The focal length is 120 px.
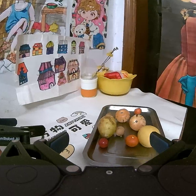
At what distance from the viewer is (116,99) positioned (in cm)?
59.8

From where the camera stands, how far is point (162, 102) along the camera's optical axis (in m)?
0.568

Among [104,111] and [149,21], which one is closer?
[104,111]

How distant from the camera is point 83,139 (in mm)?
330

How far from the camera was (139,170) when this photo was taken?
5.1 cm

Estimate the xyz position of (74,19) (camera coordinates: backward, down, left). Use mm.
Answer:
(-493, -364, 115)

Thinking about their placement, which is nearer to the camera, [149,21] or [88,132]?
[88,132]

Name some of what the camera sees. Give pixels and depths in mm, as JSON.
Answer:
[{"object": "yellow-green mango", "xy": [107, 126], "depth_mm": 322}, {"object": "red cherry tomato", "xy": [103, 142], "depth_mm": 294}, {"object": "white-and-orange jar", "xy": [89, 86], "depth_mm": 588}, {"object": "small brown nut-like fruit", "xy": [120, 130], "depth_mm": 336}, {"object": "steel tray", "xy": [91, 154], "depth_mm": 274}, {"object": "yellow bowl", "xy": [116, 86], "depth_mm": 595}]

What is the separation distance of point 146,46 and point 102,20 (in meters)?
0.376

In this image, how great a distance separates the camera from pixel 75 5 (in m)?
0.461

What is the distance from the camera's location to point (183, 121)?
395 millimetres

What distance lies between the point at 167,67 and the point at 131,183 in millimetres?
903

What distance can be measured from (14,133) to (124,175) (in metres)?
0.144

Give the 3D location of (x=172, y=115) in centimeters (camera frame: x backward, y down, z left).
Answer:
(-44.5, 7.1, -30.3)

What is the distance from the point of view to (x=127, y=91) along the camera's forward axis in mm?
645

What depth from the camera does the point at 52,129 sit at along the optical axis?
372 millimetres

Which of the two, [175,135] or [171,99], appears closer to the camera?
[175,135]

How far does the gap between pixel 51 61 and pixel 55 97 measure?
0.163m
